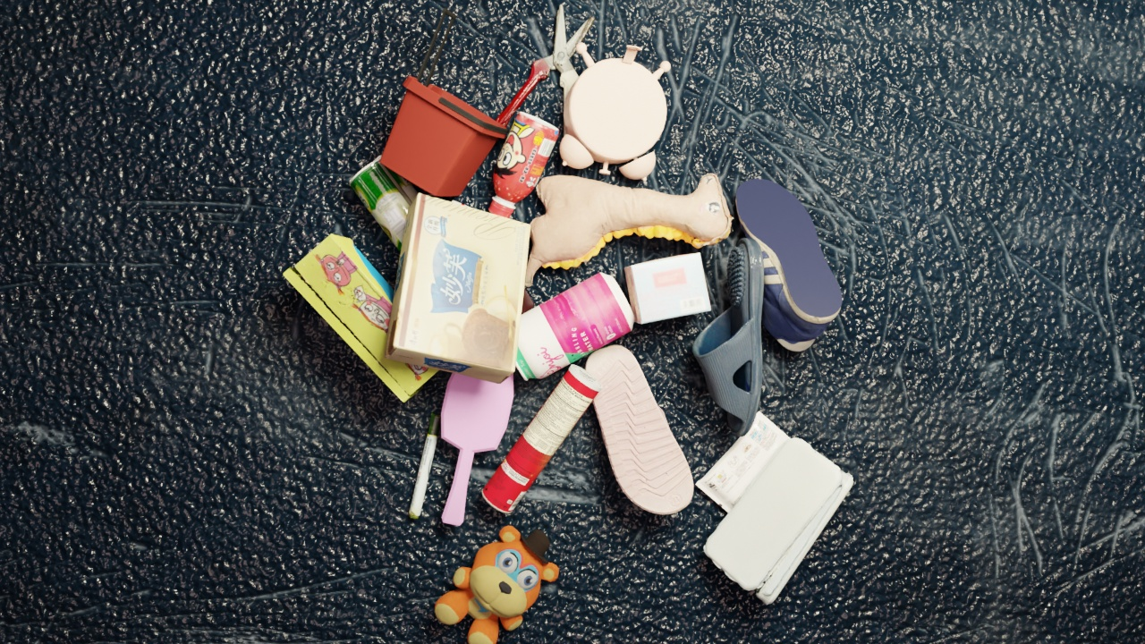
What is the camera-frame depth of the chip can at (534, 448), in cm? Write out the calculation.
Edges: (588, 373), (493, 508)
True size parallel to the image plane: about 22.1 cm
Apparent size = sqrt((588 - 493)^2 + (508 - 373)^2) = 165 px
Focal length: about 820 px
Distance from the camera = focal length * true size / apparent size = 820 * 22.1 / 165 = 109.8 cm
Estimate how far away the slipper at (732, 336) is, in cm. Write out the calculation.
Edges: (738, 238), (736, 434)
True size parallel to the image plane: about 25.7 cm
Apparent size = sqrt((738 - 736)^2 + (434 - 238)^2) = 196 px
Distance from the camera = focal length * true size / apparent size = 820 * 25.7 / 196 = 107.5 cm
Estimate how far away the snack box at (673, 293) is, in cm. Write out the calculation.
Edges: (628, 296), (706, 282)
True size parallel to the image plane: about 10.5 cm
Apparent size = sqrt((706 - 628)^2 + (296 - 282)^2) = 79 px
Distance from the camera = focal length * true size / apparent size = 820 * 10.5 / 79 = 109.0 cm
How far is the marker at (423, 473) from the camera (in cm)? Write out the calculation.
Edges: (436, 414), (413, 519)
True size parallel to the image plane: about 14.8 cm
Apparent size = sqrt((436 - 413)^2 + (519 - 414)^2) = 107 px
Distance from the camera = focal length * true size / apparent size = 820 * 14.8 / 107 = 113.4 cm
